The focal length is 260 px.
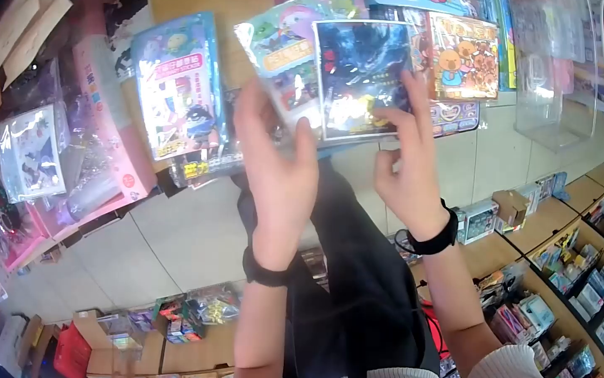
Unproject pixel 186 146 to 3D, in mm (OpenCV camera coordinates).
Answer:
(-126, -48, 258)

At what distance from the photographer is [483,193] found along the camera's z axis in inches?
53.34

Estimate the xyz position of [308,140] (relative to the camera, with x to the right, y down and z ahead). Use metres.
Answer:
(0.006, -0.042, 0.223)

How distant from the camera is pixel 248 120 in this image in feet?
0.695

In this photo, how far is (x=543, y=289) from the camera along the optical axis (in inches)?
38.67

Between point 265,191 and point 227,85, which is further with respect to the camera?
point 227,85

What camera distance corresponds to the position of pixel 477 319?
252 millimetres

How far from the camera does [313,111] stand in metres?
0.244

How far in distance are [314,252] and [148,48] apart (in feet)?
3.729

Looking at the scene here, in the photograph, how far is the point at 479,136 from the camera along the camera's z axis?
3.836 ft

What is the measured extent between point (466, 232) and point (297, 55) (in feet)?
5.125

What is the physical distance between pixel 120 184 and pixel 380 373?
1.454 ft

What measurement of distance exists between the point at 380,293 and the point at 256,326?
0.901 feet

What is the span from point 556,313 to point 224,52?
6.020 ft

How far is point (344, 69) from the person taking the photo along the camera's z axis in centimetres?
22.5

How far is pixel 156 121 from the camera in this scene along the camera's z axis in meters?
0.241

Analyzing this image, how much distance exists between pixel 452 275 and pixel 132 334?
1.750m

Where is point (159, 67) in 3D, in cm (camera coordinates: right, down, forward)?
(-14.9, -12.9, 21.7)

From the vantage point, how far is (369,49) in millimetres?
216
